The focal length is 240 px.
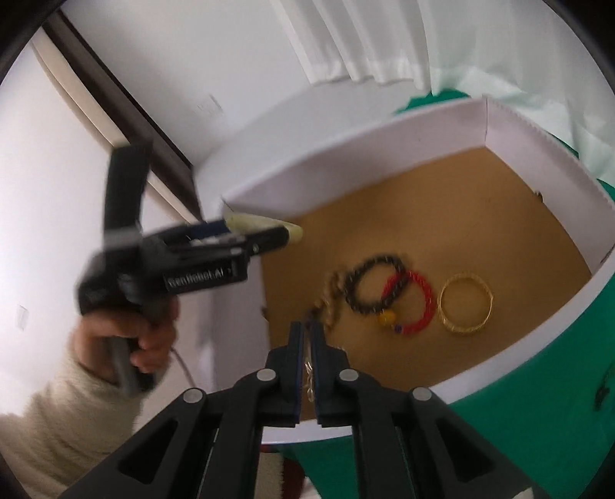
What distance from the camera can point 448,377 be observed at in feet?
0.573

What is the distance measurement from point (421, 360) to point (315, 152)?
0.890ft

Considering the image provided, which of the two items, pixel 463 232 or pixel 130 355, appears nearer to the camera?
pixel 130 355

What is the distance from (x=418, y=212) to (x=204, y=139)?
2.715 ft

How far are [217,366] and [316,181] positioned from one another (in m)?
0.263

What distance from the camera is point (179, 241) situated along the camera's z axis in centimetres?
19.5

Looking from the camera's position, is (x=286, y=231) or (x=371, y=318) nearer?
(x=286, y=231)

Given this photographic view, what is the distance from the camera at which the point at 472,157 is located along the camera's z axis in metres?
0.280

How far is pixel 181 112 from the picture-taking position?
653 mm

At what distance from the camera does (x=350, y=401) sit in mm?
71

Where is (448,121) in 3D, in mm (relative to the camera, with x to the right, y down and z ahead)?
(212, -209, 252)

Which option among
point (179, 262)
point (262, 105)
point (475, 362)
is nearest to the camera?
point (179, 262)

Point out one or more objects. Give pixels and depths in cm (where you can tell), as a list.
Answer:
- box (346, 153): 28.8 cm
- gold bangle (465, 304)
- dark bead bracelet (357, 295)
- thin silver chain (309, 377)
- red bracelet (423, 303)
- wooden bead string (332, 284)

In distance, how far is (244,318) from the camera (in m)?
0.258

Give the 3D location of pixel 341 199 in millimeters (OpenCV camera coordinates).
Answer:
(56, -97, 344)

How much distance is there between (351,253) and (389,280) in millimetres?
64

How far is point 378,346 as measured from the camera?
0.731 ft

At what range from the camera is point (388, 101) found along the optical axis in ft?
1.590
